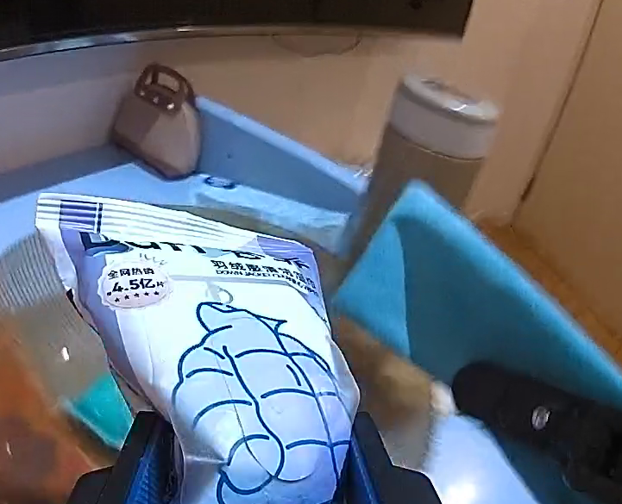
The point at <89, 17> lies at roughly 37.7 centimeters from the camera.
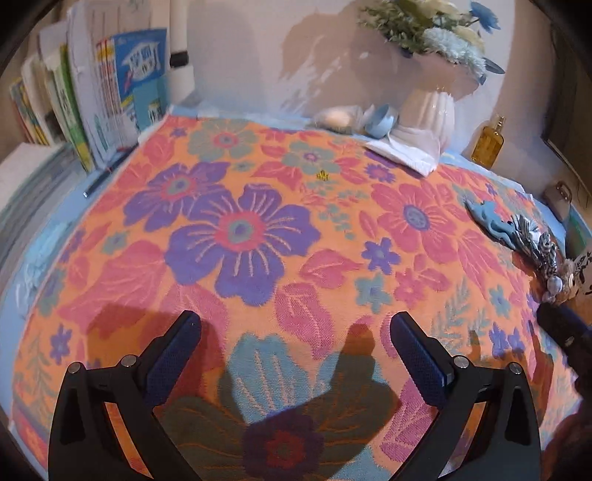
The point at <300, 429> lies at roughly 8.8 centimeters from the camera.
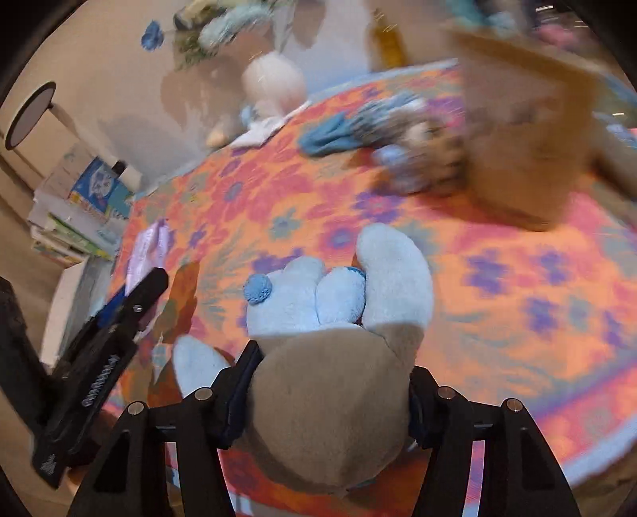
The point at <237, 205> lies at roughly 25.8 centimeters from the camera.
